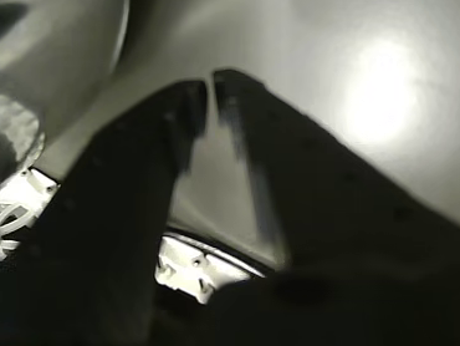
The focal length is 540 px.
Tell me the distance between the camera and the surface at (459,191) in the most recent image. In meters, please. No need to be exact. Its depth is about 0.14 m.
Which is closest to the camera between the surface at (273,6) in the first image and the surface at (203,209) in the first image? Pretty sure it's the surface at (273,6) in the first image.
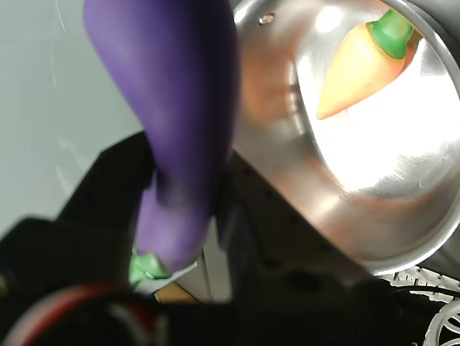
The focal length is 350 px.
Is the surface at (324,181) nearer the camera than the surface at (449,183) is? Nope.
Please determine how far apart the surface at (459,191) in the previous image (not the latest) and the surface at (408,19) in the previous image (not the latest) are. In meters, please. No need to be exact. Straight line: 0.05 m.
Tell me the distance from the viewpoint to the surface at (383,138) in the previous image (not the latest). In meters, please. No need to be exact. 0.15 m or so.
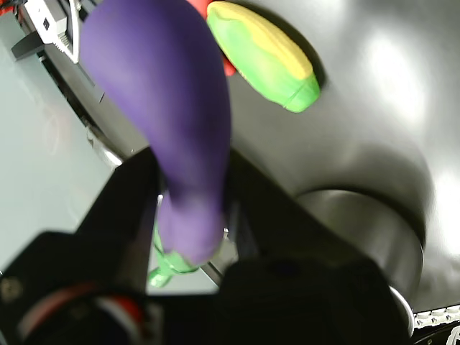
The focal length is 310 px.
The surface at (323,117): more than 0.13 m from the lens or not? Yep.
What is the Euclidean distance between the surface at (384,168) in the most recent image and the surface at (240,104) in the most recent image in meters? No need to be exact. Approximately 0.16 m.
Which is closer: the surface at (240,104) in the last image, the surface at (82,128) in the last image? The surface at (240,104) in the last image sits closer.
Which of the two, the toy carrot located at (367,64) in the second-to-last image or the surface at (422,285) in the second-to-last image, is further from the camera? The surface at (422,285) in the second-to-last image is deeper.
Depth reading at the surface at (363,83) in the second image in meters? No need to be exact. The surface at (363,83) in the second image sits about 0.26 m away.
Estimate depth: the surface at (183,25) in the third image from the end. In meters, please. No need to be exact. Its depth is about 0.16 m.
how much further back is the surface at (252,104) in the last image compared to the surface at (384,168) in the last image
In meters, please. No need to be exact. Estimated 0.05 m.
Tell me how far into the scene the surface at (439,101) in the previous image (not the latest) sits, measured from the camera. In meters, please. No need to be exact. The camera is 0.23 m from the surface at (439,101) in the previous image (not the latest).
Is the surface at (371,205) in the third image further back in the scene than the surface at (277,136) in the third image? Nope.
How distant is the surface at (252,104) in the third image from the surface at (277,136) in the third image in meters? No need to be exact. Close to 0.04 m.
